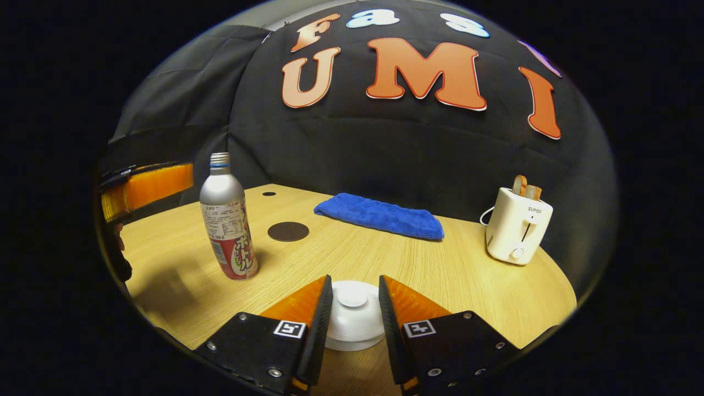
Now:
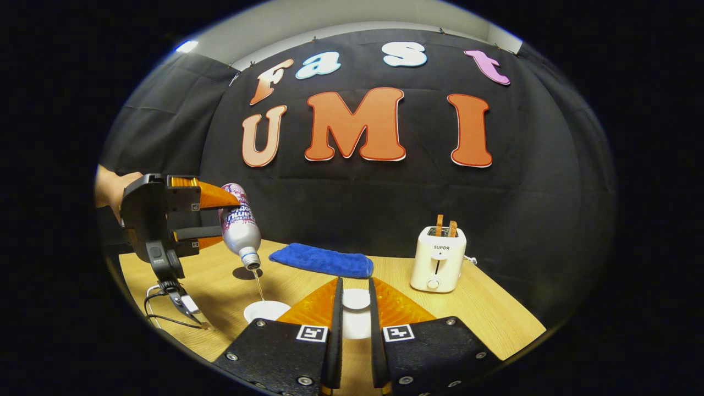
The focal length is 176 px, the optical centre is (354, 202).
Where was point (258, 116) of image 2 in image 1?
[303, 60]
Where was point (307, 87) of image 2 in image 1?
[362, 34]
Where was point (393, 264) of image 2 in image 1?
[461, 228]
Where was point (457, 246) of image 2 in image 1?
[547, 212]
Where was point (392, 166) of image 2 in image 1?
[470, 116]
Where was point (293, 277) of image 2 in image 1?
[351, 237]
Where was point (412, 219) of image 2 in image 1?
[483, 178]
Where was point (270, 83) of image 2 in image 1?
[315, 33]
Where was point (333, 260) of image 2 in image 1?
[396, 215]
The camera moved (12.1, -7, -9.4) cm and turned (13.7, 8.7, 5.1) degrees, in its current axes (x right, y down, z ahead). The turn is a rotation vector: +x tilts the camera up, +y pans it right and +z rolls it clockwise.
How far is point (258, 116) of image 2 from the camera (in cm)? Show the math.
Match in image 1: (303, 60)
Lens distortion: too large to triangulate
Estimated depth: about 72.4 cm
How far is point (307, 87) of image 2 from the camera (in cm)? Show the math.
Match in image 1: (362, 34)
Lens distortion: too large to triangulate
Estimated depth: about 62.2 cm
